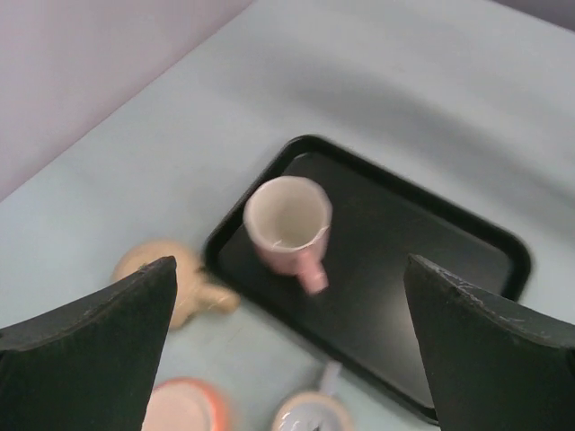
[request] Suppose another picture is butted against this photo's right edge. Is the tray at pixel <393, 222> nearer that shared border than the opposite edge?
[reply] yes
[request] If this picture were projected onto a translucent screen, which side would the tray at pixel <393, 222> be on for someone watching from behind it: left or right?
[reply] left
